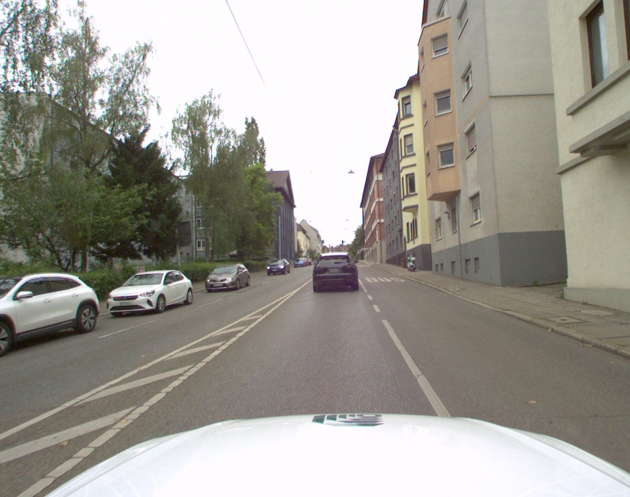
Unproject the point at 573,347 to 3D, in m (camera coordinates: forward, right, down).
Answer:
(6.75, 4.28, 1.61)

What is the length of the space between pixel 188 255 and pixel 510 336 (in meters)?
52.7

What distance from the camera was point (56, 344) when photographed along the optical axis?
398 inches

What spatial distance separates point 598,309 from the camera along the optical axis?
968 centimetres

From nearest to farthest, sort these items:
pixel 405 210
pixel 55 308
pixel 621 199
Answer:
pixel 621 199 → pixel 55 308 → pixel 405 210

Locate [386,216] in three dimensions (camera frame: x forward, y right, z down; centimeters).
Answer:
(6021, 1030, -456)

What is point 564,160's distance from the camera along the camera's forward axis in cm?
1151

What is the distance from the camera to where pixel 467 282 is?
1922 cm

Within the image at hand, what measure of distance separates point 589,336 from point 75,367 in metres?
8.65

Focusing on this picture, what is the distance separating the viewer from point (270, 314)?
12009mm

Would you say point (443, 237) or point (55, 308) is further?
point (443, 237)

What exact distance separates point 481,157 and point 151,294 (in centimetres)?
1426

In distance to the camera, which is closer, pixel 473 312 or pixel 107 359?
pixel 107 359

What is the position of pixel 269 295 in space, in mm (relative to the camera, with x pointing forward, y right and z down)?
(18299, -1884, 1997)

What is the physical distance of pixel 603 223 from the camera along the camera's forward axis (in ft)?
32.3

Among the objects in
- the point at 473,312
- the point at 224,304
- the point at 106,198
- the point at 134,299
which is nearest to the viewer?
the point at 473,312

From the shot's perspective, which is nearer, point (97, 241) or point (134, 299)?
point (134, 299)

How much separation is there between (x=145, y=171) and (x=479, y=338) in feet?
78.2

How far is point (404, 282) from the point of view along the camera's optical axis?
77.2 feet

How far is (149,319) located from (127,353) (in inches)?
226

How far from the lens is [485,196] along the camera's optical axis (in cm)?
1775

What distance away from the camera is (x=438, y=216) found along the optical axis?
26833 millimetres

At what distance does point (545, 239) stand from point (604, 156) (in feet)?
25.0
